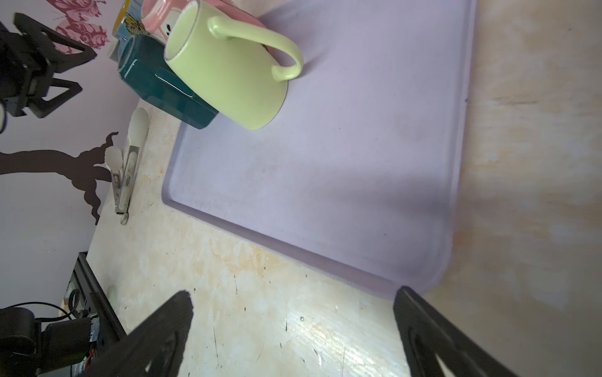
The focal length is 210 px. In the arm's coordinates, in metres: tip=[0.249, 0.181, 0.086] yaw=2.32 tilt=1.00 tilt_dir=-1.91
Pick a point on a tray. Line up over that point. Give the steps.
Tray: at (335, 186)
Going straight down, the gripper lands at: (356, 290)
Offset right in the image ≈ -0.007 m
Offset up in the image ≈ 0.075 m
Image right, in the arm's axes = (cos(yaw), sin(yaw)) = (cos(2.32), sin(2.32)) = (-0.681, 0.732)
Image up, in the arm's axes = (-sin(yaw), cos(yaw)) = (-0.732, -0.681)
Move = offset right · image right + offset up · image up = -0.007 · (-0.681, 0.732) + 0.075 · (-0.732, -0.681) = (-0.050, -0.056) m
Goal = tip + move = (0.249, 0.181) + (-0.050, -0.056) = (0.199, 0.125) m
Distance to move = √((-0.050)² + (-0.056)²) = 0.075 m
Lined up to begin with (within 0.02 m)? 0.075 ≥ 0.02, so no
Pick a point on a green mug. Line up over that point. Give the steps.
Green mug: at (216, 55)
Going straight down, the gripper lands at: (356, 290)
Offset right in the image ≈ -0.071 m
Offset up in the image ≈ 0.174 m
Image right, in the arm's axes = (cos(yaw), sin(yaw)) = (cos(2.32), sin(2.32)) = (-0.681, 0.732)
Image up, in the arm's axes = (-sin(yaw), cos(yaw)) = (-0.732, -0.681)
Move = offset right · image right + offset up · image up = -0.071 · (-0.681, 0.732) + 0.174 · (-0.732, -0.681) = (-0.079, -0.170) m
Goal = tip + move = (0.249, 0.181) + (-0.079, -0.170) = (0.170, 0.011) m
Distance to move = √((-0.079)² + (-0.170)²) = 0.187 m
Lined up to begin with (within 0.02 m)? 0.187 ≥ 0.02, so no
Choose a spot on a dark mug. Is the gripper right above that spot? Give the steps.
Dark mug: at (145, 72)
Going straight down, the gripper lands at: (356, 290)
Offset right in the image ≈ -0.193 m
Offset up in the image ≈ 0.215 m
Image right, in the arm's axes = (cos(yaw), sin(yaw)) = (cos(2.32), sin(2.32)) = (-0.681, 0.732)
Image up, in the arm's axes = (-sin(yaw), cos(yaw)) = (-0.732, -0.681)
Move = offset right · image right + offset up · image up = -0.193 · (-0.681, 0.732) + 0.215 · (-0.732, -0.681) = (-0.026, -0.288) m
Goal = tip + move = (0.249, 0.181) + (-0.026, -0.288) = (0.223, -0.107) m
Distance to move = √((-0.026)² + (-0.288)²) = 0.289 m
Lined up (within 0.02 m)? 0.289 ≥ 0.02, so no
